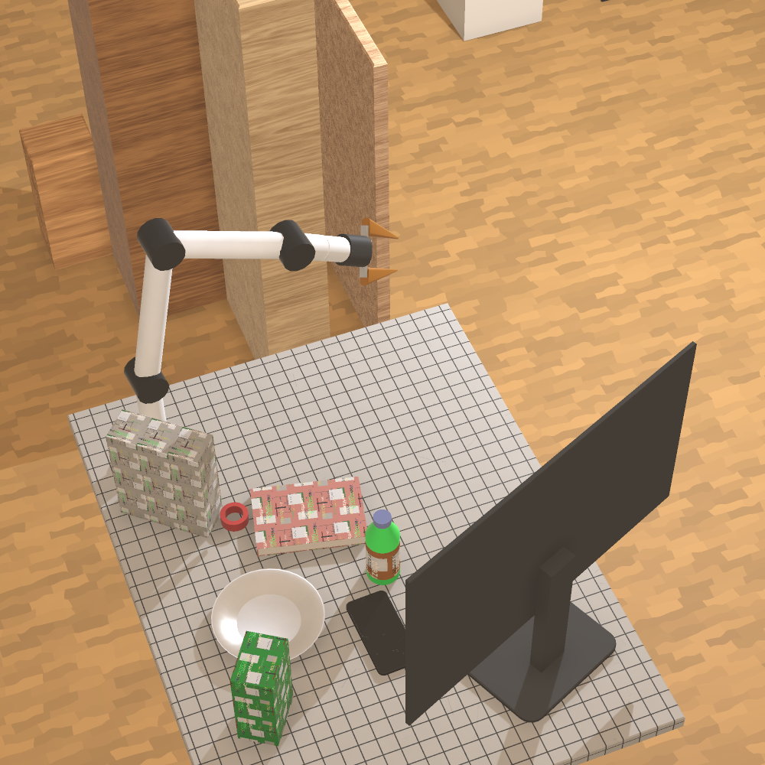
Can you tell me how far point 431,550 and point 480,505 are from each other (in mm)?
129

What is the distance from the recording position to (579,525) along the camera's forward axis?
2.714 meters

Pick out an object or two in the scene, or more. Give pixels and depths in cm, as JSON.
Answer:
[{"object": "book", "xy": [308, 515], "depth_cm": 307.3}]

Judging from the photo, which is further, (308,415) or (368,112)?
(368,112)

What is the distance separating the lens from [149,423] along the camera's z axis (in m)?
2.968

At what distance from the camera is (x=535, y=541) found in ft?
8.601

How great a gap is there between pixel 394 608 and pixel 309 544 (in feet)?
0.627

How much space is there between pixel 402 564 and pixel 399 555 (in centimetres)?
5.8

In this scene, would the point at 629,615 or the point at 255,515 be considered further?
the point at 629,615

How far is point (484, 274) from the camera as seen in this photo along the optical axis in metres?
4.685

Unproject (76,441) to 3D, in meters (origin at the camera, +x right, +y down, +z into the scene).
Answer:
(-0.550, 0.107, 3.216)

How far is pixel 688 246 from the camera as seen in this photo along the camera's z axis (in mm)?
4744

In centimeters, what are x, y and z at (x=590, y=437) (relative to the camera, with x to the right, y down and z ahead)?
(29.8, 7.8, 255.5)

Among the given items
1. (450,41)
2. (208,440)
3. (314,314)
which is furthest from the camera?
(450,41)

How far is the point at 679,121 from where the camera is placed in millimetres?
5072

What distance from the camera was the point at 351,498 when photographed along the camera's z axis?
3097 millimetres

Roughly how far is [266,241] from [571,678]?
85.7cm

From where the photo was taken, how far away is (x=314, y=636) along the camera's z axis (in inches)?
114.81
